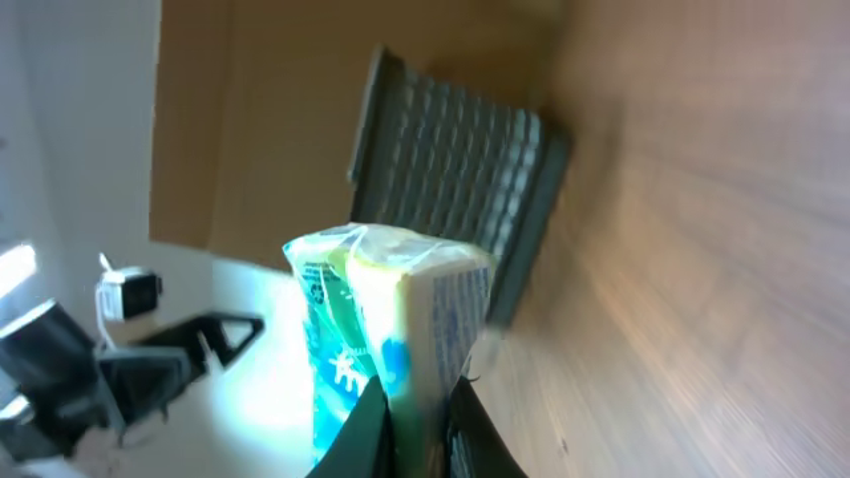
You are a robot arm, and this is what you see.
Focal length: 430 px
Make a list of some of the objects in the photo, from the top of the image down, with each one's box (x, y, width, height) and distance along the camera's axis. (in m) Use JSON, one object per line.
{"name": "cardboard box", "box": [150, 0, 399, 268], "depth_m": 0.836}
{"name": "gray plastic basket", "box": [349, 48, 219, 277], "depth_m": 0.564}

